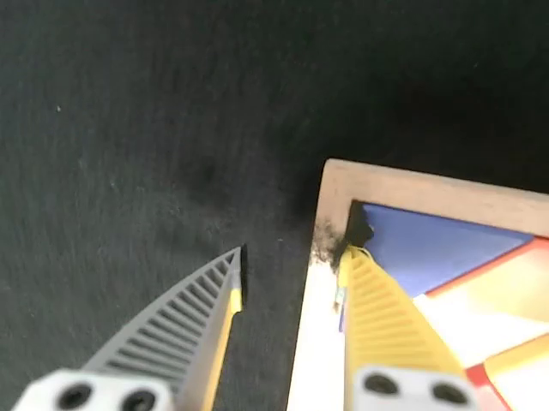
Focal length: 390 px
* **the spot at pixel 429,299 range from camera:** 5 inches
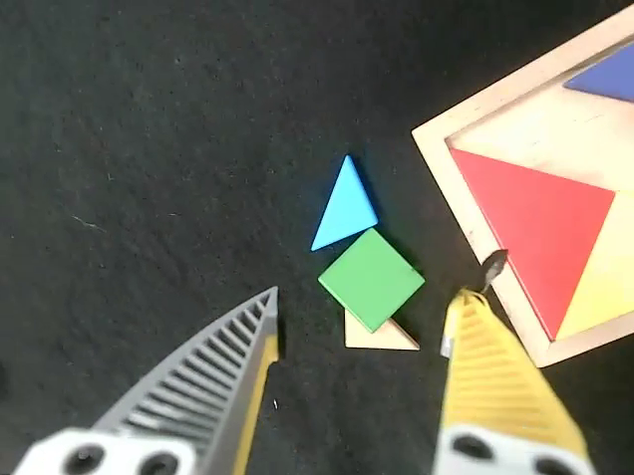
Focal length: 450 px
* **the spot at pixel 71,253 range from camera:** 10 inches
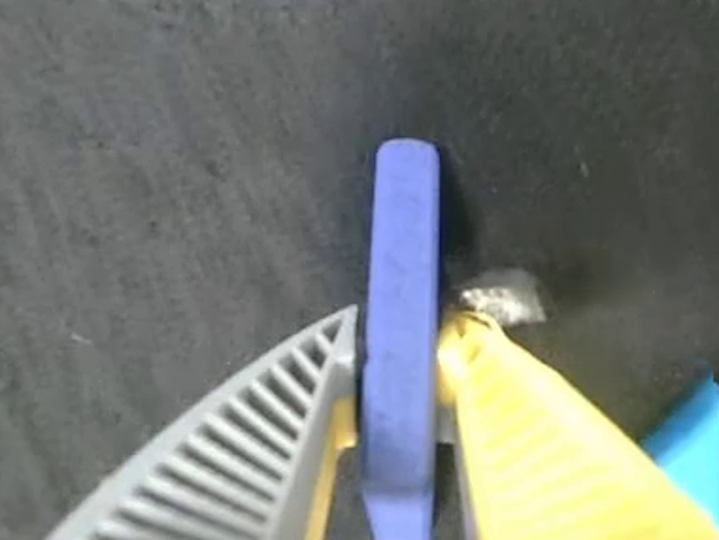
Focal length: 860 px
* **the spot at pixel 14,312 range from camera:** 5 inches
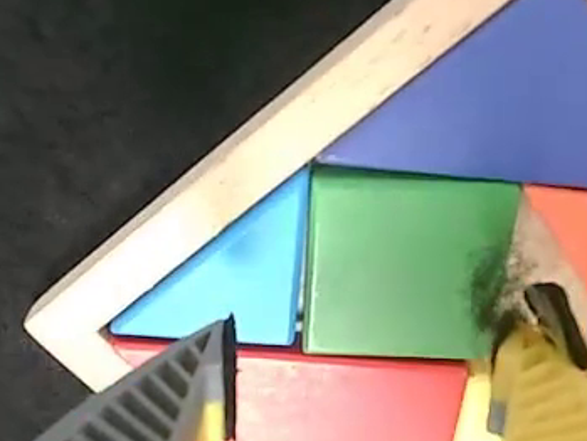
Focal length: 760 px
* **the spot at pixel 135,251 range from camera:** 5 inches
